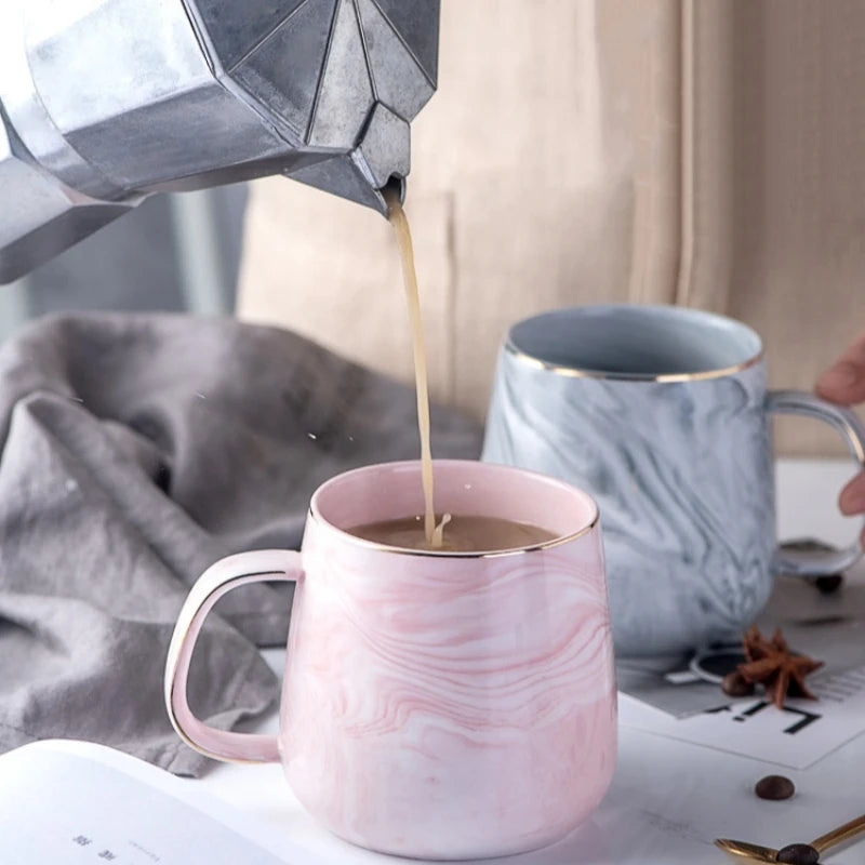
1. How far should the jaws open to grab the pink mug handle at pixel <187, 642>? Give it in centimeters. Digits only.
3.9
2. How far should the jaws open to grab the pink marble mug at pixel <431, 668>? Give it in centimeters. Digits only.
11.9
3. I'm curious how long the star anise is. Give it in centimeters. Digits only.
3.0
